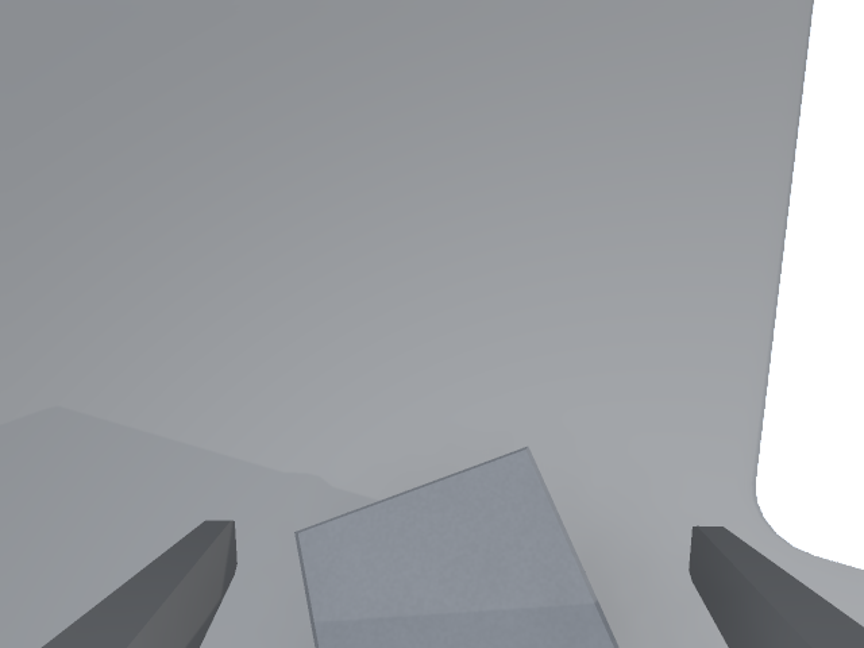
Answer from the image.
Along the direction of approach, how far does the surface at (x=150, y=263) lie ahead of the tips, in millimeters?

123

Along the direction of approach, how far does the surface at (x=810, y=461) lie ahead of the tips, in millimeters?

40

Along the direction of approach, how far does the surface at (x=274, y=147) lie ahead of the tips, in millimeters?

161

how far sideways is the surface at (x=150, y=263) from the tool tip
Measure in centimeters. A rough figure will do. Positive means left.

+11

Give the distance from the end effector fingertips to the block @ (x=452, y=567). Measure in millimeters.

17

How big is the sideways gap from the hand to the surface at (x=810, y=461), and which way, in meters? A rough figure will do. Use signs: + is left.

-0.08

